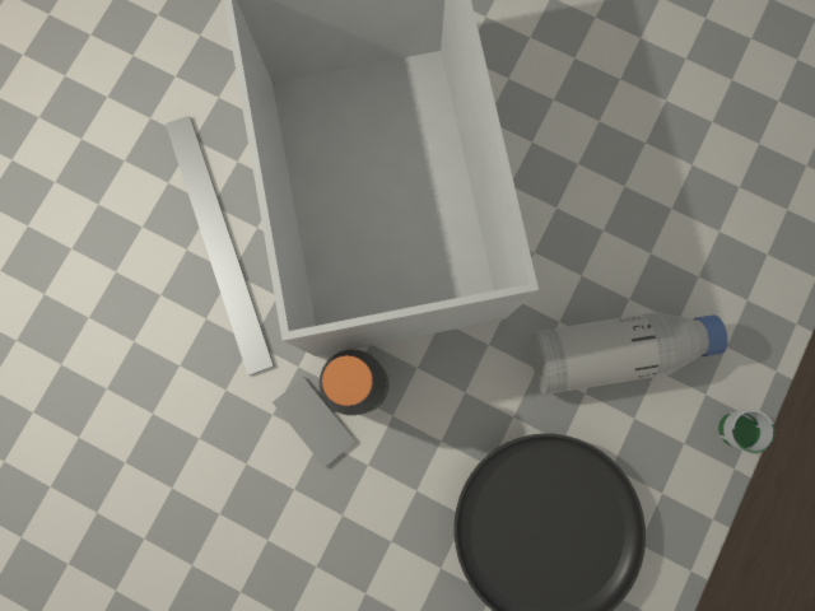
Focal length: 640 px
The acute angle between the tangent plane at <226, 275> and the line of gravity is 90°.
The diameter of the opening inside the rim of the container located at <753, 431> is 0.03 meters.
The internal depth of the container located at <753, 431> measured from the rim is 0.02 meters.
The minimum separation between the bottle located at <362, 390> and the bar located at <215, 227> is 0.05 meters.
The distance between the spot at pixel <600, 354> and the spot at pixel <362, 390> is 0.18 meters.
